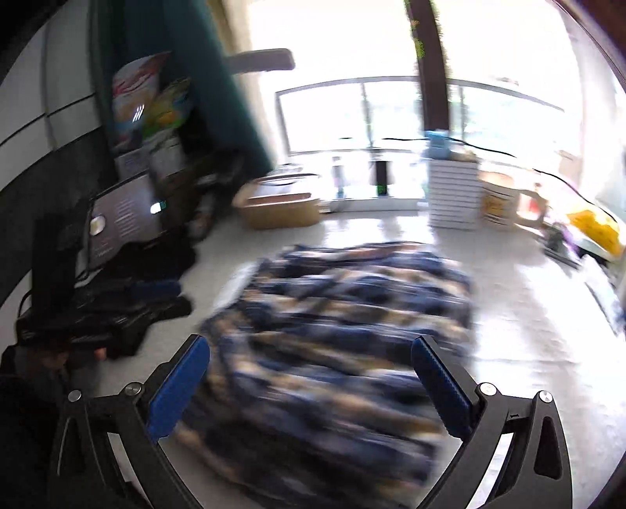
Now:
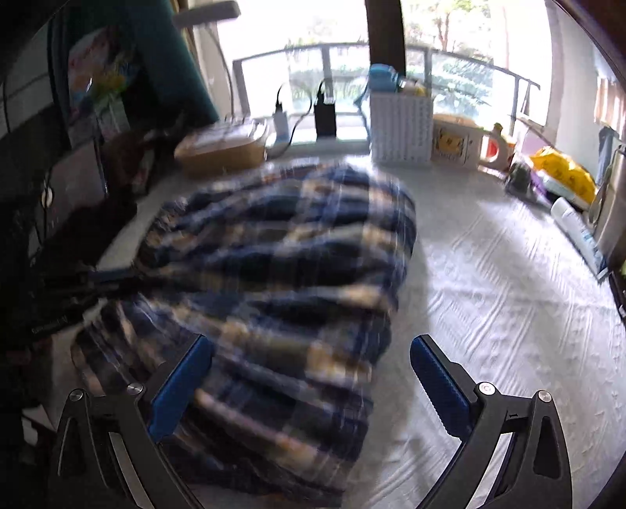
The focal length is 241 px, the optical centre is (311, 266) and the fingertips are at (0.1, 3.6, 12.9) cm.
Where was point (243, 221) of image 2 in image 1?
[347, 298]
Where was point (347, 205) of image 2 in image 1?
[431, 293]
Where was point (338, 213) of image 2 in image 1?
[426, 300]
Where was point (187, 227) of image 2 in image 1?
[286, 292]
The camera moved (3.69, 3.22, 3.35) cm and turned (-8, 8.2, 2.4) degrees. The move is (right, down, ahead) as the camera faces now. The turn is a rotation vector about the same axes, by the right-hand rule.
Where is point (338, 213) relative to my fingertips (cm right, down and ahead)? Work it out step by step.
Match in image 1: (426, 300)
Lens distortion: small
Without the rotation = (426, 300) rotated by (8, -8.2, -2.4) degrees = (386, 261)
Parallax in x = 386 − 338 = 48 px
Pixels from centre = 386 − 311 = 75 px
Depth = (focal length × move right − pixels from centre × move ahead) / parallax = (241 × 3.69 − 75 × 3.35) / 48 = (889.29 − 251.25) / 48 = 638.04 / 48 = 13.3 cm
Right of the camera = (x − centre x) × depth / focal length = (338 − 311) × 13.3 / 241 = 1.5 cm
Down from the camera = (y − centre y) × depth / focal length = (213 − 266) × 13.3 / 241 = -2.9 cm
From the fingertips = (right, down, depth) − fingertips = (1.5, -2.9, 13.3) − (0.1, 3.6, 12.9) = (1.4, -6.5, 0.4) cm
Between the fingers? no
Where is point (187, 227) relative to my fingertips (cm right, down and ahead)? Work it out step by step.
Match in image 1: (286, 292)
Lens distortion: too large to triangulate
Depth by eye ≈ 18.1 cm
Right of the camera ≈ -10.4 cm
Down from the camera ≈ -3.3 cm
From the fingertips = (right, down, depth) − fingertips = (-10.4, -3.3, 18.1) − (0.1, 3.6, 12.9) = (-10.5, -6.9, 5.2) cm
Between the fingers? no
